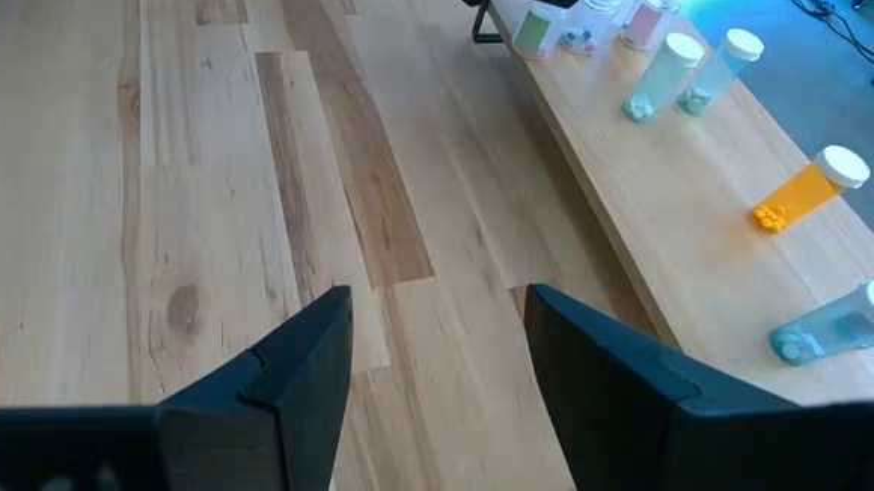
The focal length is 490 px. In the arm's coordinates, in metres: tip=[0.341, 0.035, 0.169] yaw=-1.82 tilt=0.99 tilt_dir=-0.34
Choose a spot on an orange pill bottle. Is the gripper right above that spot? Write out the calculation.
Orange pill bottle: pixel (838, 172)
Going straight down, the gripper lands at: (376, 455)
Offset right in the image: about 0.256 m
Offset up in the image: about 0.137 m
Image right, in the arm's axes = (cos(yaw), sin(yaw)) = (cos(-1.82), sin(-1.82)) = (-0.247, -0.969)
Image up, in the arm's axes = (-sin(yaw), cos(yaw)) = (0.969, -0.247)
Move = offset right * image right + offset up * image up = 0.256 * (-0.247, -0.969) + 0.137 * (0.969, -0.247) = (0.070, -0.282) m
New position = tip + move = (0.341, 0.035) + (0.070, -0.282) = (0.411, -0.247) m
Length of the move = sqrt(0.070^2 + (-0.282)^2) = 0.291 m
Lined up (within 0.02 m)? 0.291 >= 0.02, so no
